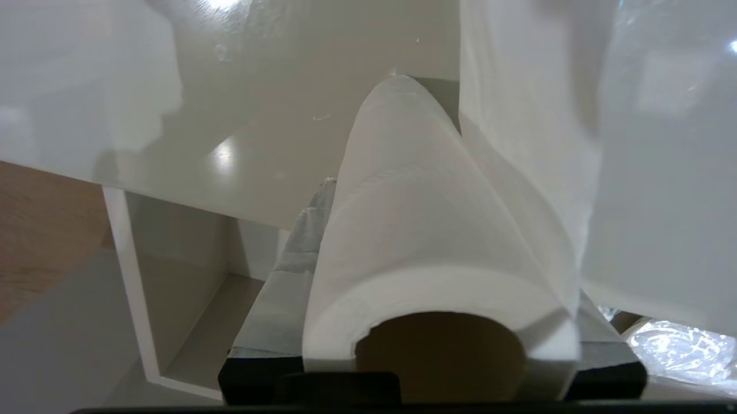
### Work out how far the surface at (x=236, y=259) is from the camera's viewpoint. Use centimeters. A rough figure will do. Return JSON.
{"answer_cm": 46}

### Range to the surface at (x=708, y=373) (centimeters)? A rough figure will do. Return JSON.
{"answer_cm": 42}

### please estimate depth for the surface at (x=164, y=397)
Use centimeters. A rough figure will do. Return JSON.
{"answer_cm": 34}

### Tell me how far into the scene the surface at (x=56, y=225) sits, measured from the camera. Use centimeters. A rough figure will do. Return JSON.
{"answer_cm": 107}

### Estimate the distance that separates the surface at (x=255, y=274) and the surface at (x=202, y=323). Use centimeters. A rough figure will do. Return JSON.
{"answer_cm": 8}

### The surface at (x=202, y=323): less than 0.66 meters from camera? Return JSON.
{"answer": true}

